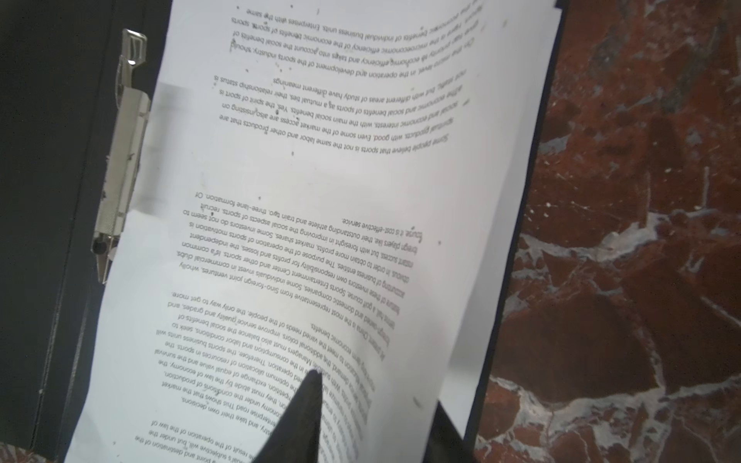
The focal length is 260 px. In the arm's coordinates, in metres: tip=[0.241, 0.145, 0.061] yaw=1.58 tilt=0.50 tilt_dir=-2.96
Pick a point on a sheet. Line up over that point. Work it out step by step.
Sheet: at (361, 168)
Where the gripper would land: (366, 334)
Gap right in the image ≈ -0.002 m
Gap up in the image ≈ 0.085 m
Image right, in the arm's axes = (cos(yaw), sin(yaw)) = (cos(1.58), sin(1.58)) = (-0.009, 1.000)
Image up, in the arm's axes = (-sin(yaw), cos(yaw)) = (-1.000, -0.009)
Move = gap right · image right + gap up · image up = -0.002 · (-0.009, 1.000) + 0.085 · (-1.000, -0.009) = (-0.085, -0.003) m
Target = tip + move = (0.241, 0.145) + (-0.085, -0.003) = (0.156, 0.142) m
Length of the move = √((-0.085)² + (-0.003)²) = 0.085 m
Lined up before the move (within 0.02 m)? 0.085 ≥ 0.02, so no
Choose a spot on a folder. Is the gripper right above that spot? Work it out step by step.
Folder: at (56, 208)
Where the gripper would land: (366, 334)
Gap right in the image ≈ -0.186 m
Gap up in the image ≈ 0.066 m
Image right, in the arm's axes = (cos(yaw), sin(yaw)) = (cos(1.58), sin(1.58)) = (-0.009, 1.000)
Image up, in the arm's axes = (-sin(yaw), cos(yaw)) = (-1.000, -0.009)
Move = gap right · image right + gap up · image up = -0.186 · (-0.009, 1.000) + 0.066 · (-1.000, -0.009) = (-0.064, -0.187) m
Target = tip + move = (0.241, 0.145) + (-0.064, -0.187) = (0.177, -0.042) m
Length of the move = √((-0.064)² + (-0.187)²) = 0.198 m
Lined up (within 0.02 m)? 0.198 ≥ 0.02, so no
